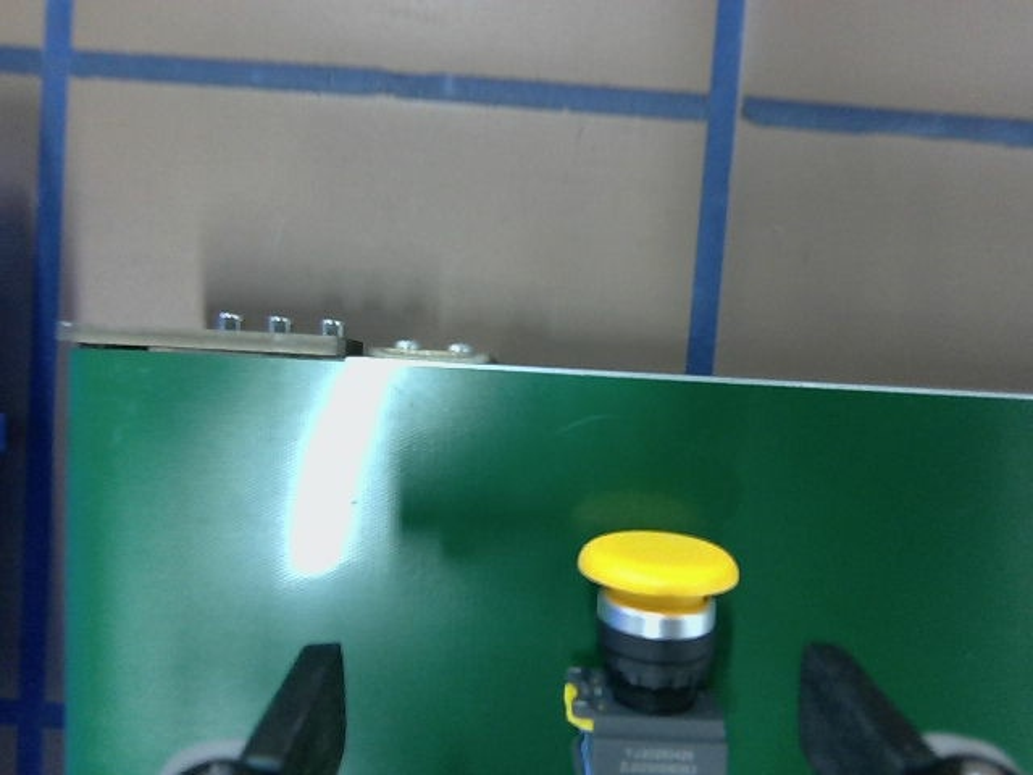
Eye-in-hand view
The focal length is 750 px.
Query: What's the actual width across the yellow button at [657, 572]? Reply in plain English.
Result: The span of the yellow button at [657, 572] from edge to edge is 2.1 cm.
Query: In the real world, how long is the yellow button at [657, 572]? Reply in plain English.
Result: Along its longest axis, the yellow button at [657, 572] measures 4.3 cm.
